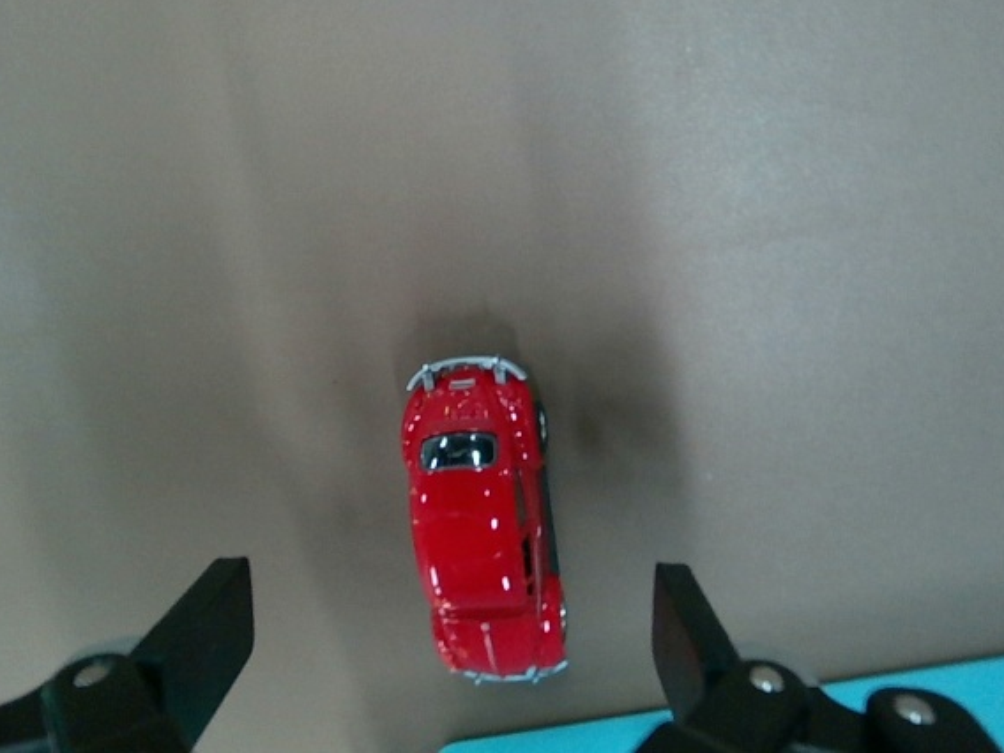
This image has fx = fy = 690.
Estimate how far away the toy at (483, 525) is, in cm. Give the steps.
Actual size ≈ 10.7 cm
Endpoints: (466, 357), (499, 680)
Size in pixels = √((499 - 466)² + (680 - 357)²) = 325 px
Depth = focal length × actual size / size in pixels = 690 × 10.7 / 325 = 22.7 cm
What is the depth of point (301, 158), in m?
0.229
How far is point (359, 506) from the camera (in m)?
0.249
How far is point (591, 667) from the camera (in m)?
0.246
